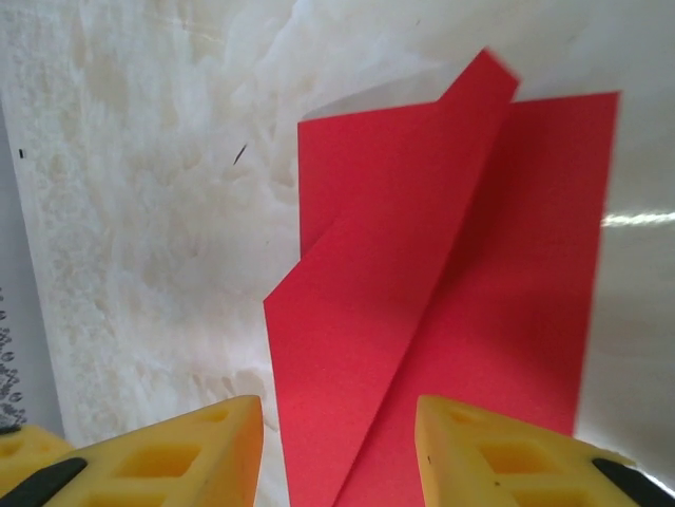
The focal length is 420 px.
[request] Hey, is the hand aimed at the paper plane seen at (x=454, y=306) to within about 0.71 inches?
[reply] no
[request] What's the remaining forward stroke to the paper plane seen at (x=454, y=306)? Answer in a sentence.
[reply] The gripper's remaining advance to be level with the paper plane seen at (x=454, y=306) is 1 inch.
